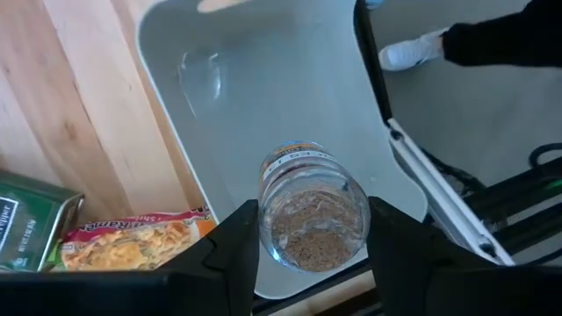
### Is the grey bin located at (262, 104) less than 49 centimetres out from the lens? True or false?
True.

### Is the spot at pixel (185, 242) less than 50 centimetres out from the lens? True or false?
True.

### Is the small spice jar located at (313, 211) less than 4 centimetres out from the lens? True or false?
False.

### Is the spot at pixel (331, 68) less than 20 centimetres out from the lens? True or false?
False.

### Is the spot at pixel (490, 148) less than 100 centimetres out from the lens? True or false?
False.

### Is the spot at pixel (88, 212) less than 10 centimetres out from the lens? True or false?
False.

